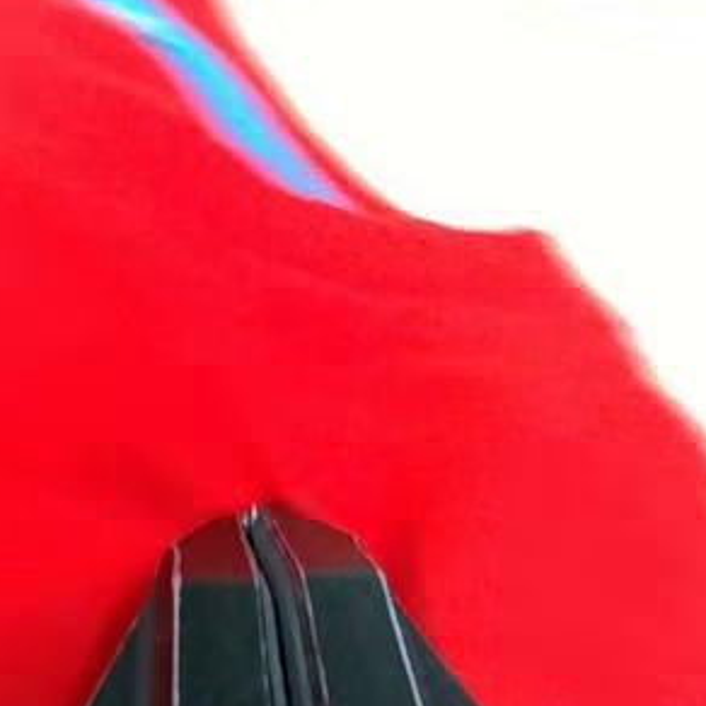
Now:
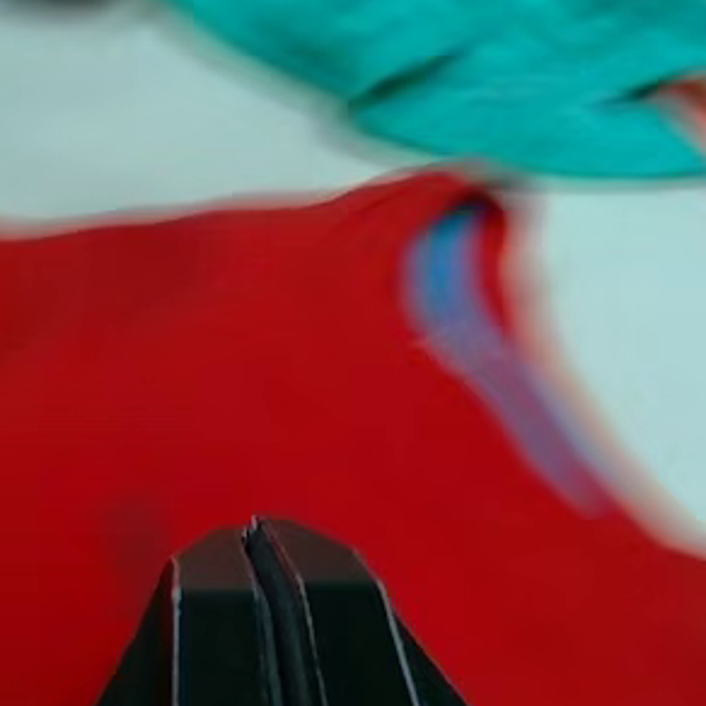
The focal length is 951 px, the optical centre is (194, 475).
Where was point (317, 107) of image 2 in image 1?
out of view
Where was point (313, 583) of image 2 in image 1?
on the gripper
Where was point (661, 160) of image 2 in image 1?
out of view
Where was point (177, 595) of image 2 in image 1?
on the gripper
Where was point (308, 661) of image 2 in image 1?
on the gripper
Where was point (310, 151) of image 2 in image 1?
out of view
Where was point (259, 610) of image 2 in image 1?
on the gripper
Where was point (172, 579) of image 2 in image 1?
on the gripper
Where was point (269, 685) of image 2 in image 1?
on the gripper
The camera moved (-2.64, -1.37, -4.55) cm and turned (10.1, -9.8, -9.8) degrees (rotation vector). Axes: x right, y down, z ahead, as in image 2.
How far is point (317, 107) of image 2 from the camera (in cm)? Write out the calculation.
In image 1: out of view, so can't triangulate
Estimated depth ~ 33.2 cm
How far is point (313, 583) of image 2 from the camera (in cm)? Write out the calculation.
In image 1: it moves with the camera, so can't triangulate
Estimated depth ~ 7.3 cm
